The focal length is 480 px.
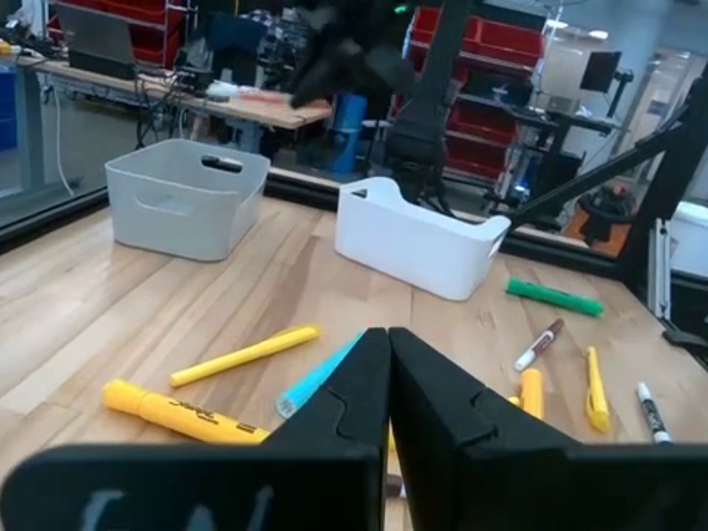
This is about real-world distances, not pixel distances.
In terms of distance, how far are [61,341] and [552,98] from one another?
453.7cm

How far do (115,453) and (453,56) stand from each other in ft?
2.397

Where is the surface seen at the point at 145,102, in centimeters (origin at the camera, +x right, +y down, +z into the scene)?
(-88.4, -69.0, 200.7)

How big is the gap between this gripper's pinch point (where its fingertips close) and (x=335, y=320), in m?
0.351

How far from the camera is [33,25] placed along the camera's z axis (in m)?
2.342

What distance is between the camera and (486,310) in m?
0.548

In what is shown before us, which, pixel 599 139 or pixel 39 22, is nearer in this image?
pixel 39 22

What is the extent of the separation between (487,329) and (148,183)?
37.9 centimetres

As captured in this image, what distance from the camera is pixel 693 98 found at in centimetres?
63.9

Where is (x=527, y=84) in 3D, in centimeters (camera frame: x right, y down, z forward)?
(151.7, -158.2, 420.5)

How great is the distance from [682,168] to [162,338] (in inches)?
27.69

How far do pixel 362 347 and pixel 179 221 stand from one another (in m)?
0.438

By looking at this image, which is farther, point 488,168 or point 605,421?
point 488,168

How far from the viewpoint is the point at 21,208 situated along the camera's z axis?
2.538 metres

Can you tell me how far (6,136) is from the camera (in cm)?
301.0

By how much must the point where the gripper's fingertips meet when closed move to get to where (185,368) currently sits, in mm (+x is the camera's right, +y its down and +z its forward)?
(-134, 56, 243)

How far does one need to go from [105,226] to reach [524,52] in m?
4.387

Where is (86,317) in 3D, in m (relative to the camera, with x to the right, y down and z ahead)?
(-0.217, 0.042, 0.381)

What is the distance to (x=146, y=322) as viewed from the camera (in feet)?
1.288

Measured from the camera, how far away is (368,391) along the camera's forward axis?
0.242 ft

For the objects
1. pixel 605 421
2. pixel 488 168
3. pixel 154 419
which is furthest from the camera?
pixel 488 168

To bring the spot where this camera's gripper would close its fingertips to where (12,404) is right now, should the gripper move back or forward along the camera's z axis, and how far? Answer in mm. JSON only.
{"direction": "forward", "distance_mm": 176}

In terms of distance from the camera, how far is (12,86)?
9.790 ft

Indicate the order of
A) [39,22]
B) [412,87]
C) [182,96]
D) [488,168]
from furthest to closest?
[488,168] > [39,22] > [182,96] > [412,87]

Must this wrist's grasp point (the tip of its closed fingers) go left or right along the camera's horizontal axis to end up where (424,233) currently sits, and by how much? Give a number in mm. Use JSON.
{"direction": "right", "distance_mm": 70}

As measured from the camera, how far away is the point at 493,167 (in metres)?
4.390

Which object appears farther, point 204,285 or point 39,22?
point 39,22
